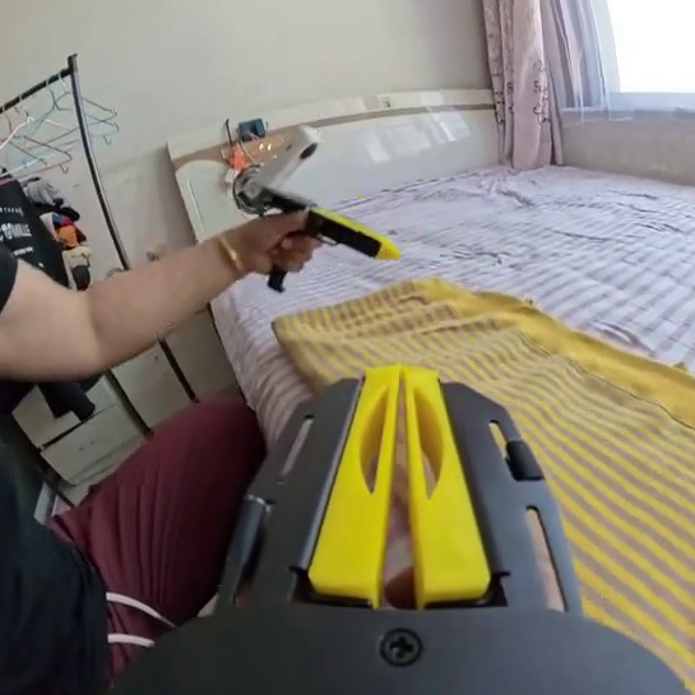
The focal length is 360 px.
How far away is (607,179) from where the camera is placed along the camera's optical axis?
1840mm

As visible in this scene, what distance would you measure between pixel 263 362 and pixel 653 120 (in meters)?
2.979

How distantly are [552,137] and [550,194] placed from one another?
141.5 cm

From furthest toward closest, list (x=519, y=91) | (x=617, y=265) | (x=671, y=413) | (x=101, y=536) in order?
(x=519, y=91) → (x=617, y=265) → (x=101, y=536) → (x=671, y=413)

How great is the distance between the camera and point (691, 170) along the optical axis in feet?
4.981

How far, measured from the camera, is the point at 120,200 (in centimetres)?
207.2

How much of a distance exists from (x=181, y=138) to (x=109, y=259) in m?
0.934

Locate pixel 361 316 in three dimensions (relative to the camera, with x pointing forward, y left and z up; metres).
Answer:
(0.805, -0.031, 0.070)

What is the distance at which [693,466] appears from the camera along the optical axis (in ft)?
0.850

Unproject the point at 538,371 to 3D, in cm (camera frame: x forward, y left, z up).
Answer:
(48.6, -28.8, -3.4)

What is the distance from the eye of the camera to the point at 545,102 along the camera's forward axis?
2.277m

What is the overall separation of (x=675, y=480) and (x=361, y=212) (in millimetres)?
2122

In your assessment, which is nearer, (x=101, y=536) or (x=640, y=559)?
(x=640, y=559)

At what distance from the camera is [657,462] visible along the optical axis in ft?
0.918

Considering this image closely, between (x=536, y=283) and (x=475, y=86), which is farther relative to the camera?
(x=475, y=86)

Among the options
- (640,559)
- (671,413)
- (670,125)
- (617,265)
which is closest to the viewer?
(640,559)

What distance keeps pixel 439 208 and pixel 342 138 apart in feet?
3.428

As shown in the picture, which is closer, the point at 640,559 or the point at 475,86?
the point at 640,559

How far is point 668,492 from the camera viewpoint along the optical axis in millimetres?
245

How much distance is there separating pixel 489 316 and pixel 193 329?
1707 mm

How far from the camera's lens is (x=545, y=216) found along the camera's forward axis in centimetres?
134.1

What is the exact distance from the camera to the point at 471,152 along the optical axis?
2689mm

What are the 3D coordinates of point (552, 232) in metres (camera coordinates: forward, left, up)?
(1.132, -0.739, 0.436)
